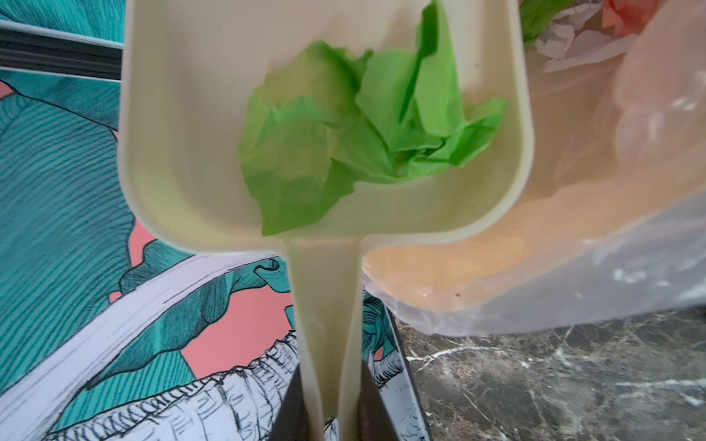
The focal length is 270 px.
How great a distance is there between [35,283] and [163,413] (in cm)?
19.3

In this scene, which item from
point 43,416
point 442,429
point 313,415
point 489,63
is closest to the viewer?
point 313,415

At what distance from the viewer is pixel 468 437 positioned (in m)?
0.425

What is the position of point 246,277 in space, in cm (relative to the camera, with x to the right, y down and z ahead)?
(-16.5, 8.2, 41.3)

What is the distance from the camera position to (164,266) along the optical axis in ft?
1.145

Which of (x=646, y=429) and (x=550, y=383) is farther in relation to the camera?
(x=550, y=383)

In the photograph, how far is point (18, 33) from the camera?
0.303 meters

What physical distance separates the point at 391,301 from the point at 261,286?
344mm

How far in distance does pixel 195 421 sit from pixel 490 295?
1.280 ft

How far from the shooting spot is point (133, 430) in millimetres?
287

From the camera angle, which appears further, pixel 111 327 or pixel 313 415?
pixel 111 327

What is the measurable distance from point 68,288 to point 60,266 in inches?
1.01

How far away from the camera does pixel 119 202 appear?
1.112 ft

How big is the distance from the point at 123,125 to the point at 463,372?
1.534 feet

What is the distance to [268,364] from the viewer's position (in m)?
0.396

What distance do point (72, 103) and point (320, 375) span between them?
491mm

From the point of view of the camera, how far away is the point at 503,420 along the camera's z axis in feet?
1.252

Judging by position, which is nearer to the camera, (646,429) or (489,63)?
(489,63)

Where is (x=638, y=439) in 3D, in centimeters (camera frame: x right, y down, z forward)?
(27.3, 19.7, 29.0)

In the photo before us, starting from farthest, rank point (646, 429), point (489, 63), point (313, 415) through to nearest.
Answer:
point (646, 429) > point (489, 63) > point (313, 415)

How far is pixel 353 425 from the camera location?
0.231 feet

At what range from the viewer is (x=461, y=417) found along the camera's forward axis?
0.427 metres

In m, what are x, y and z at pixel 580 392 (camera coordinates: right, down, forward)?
(0.243, 0.173, 0.317)
